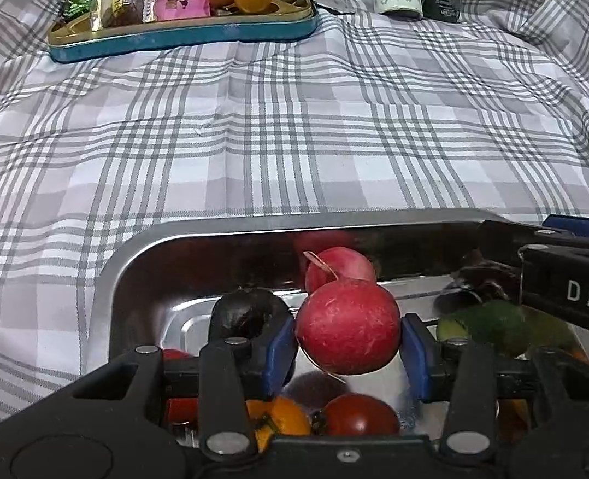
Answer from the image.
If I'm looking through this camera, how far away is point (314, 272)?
20.1 centimeters.
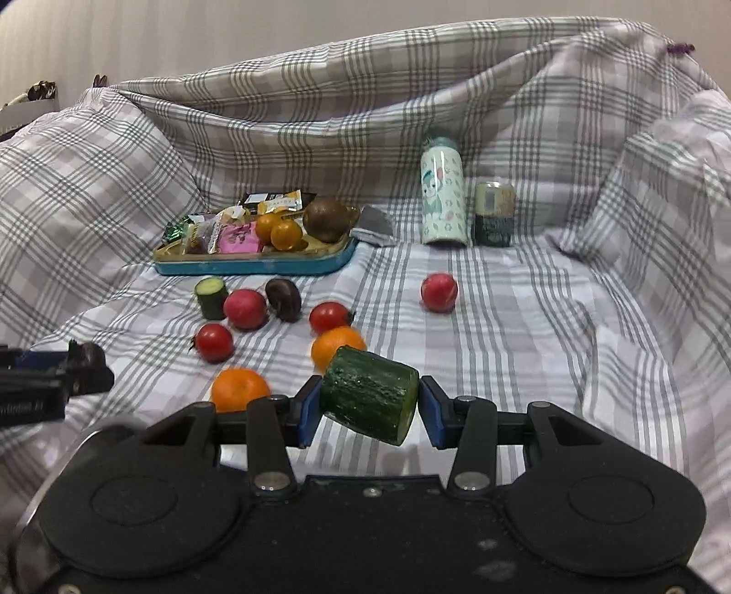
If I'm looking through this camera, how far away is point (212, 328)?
26.9 centimeters.
